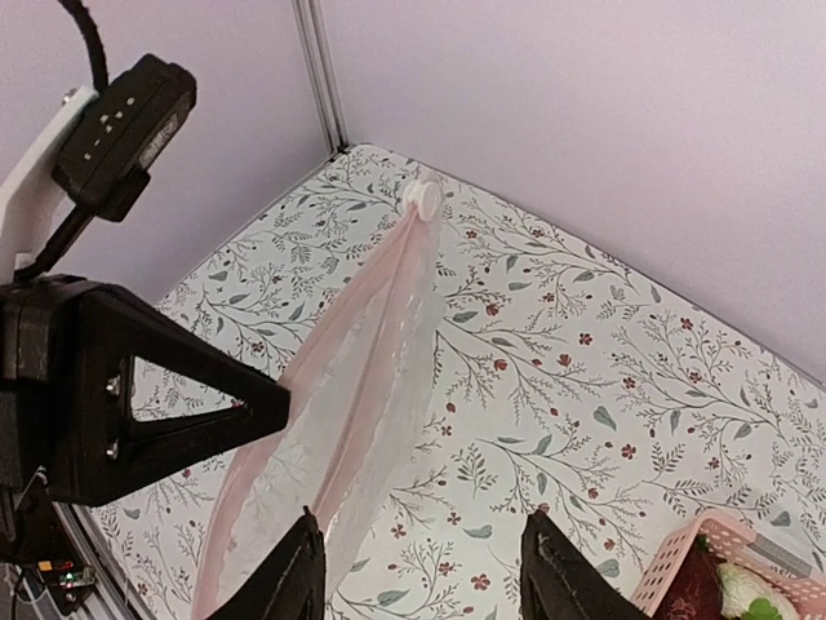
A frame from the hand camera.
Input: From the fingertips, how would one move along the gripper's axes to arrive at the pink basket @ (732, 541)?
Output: Right 11.1 inches, down 8.7 inches and forward 4.1 inches.
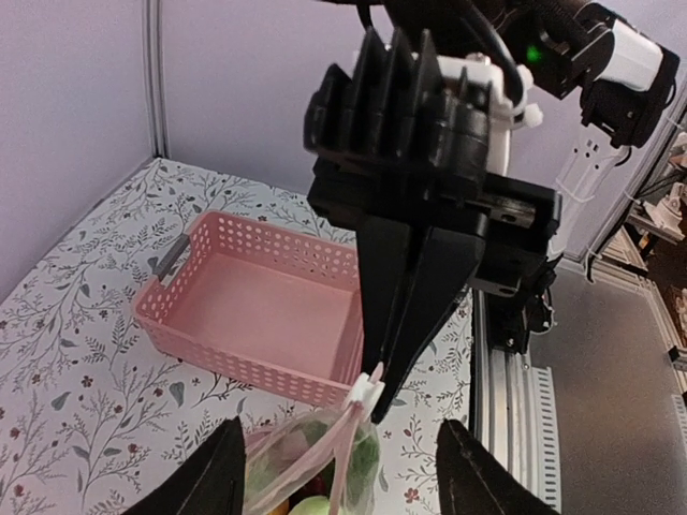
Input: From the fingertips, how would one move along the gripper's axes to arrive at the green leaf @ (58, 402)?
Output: Left 13.7 inches, down 8.8 inches and forward 6.2 inches.
